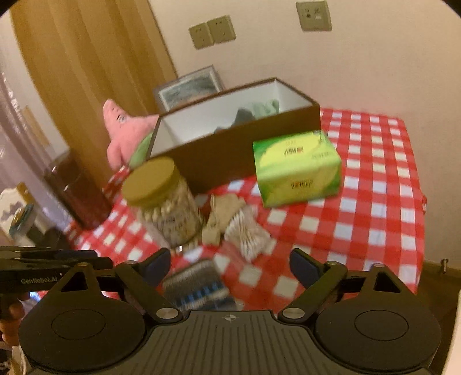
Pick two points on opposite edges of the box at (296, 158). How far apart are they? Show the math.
Real span ≈ 11.4 cm
Edges: (293, 134), (304, 201)
Span in pixels = √((304 − 293)² + (201 − 134)²) = 68 px
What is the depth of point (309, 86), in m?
0.549
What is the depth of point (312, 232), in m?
0.309
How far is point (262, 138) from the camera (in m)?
0.380
